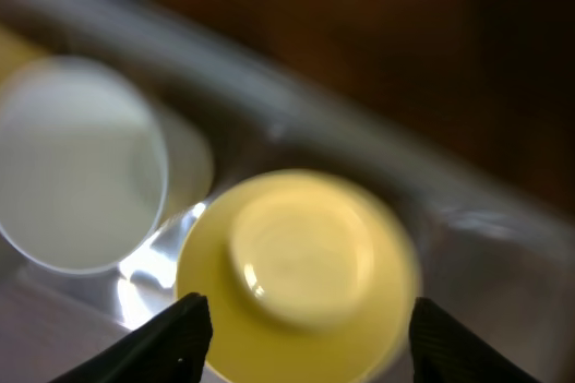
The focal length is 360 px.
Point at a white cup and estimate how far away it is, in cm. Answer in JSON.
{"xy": [76, 178], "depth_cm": 13.2}
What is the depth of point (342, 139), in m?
0.217
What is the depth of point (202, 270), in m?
0.195
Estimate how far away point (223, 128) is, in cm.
21.7
